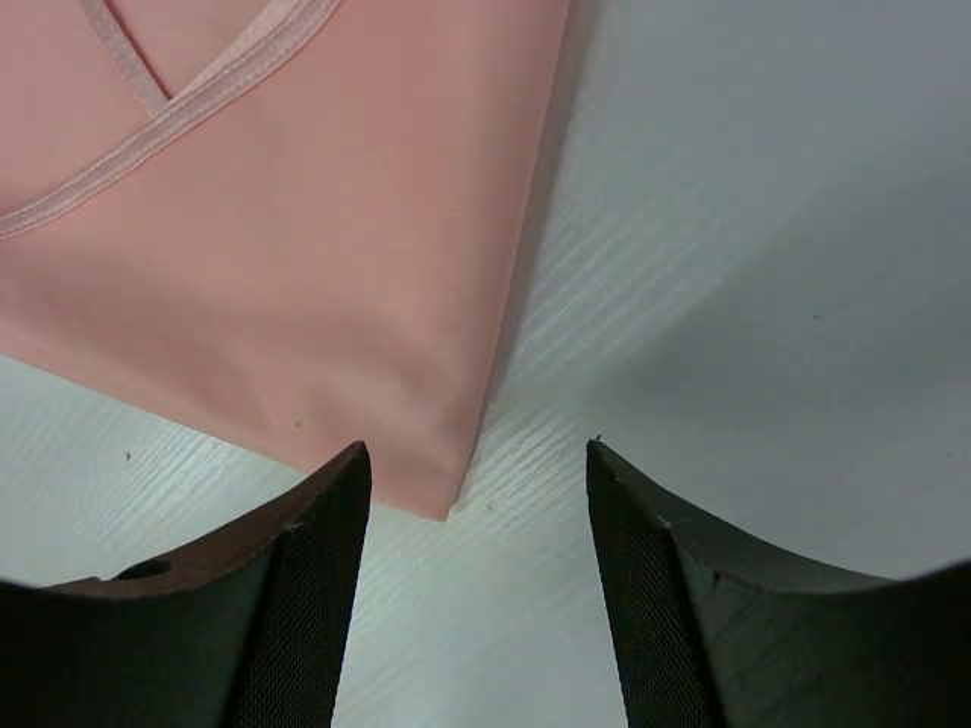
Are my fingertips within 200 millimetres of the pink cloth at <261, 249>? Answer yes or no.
yes
